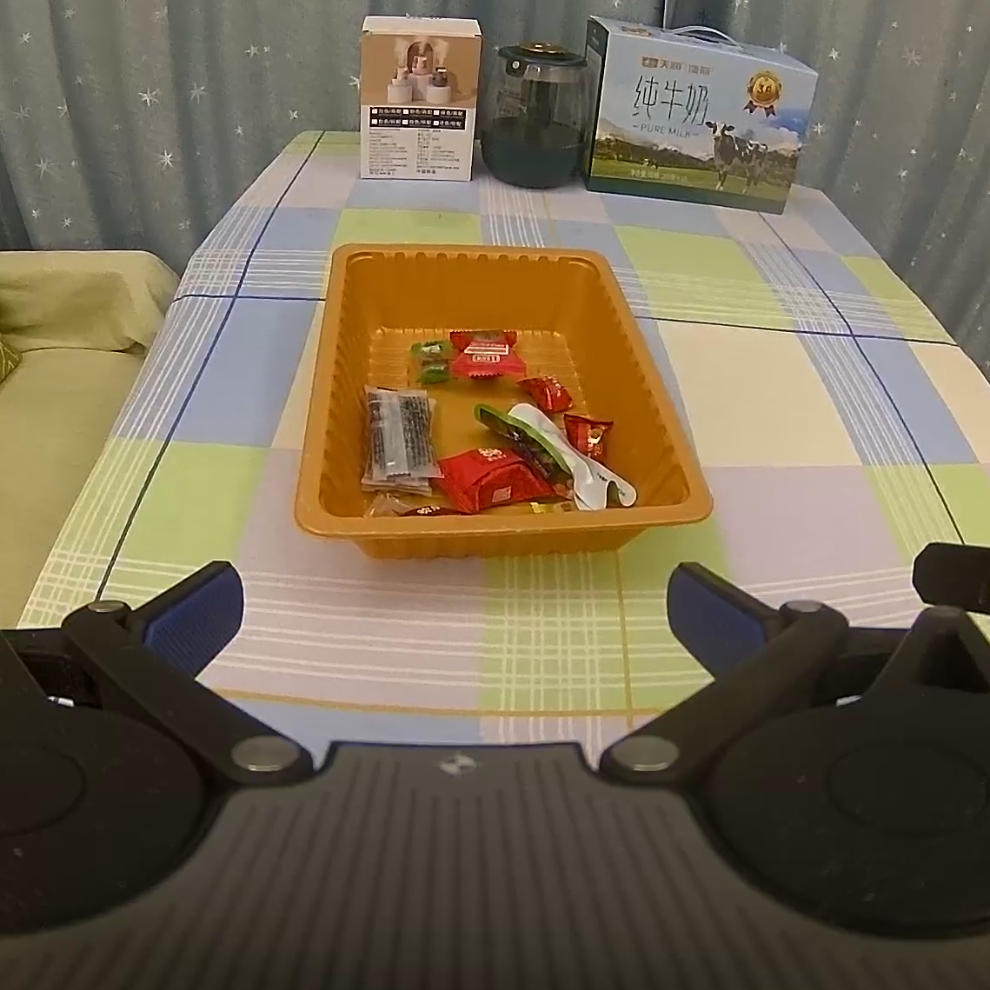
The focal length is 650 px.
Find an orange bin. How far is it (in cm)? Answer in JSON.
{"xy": [393, 297], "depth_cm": 50.9}
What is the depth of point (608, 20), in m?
0.68
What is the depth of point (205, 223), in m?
1.04
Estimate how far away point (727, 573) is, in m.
0.37
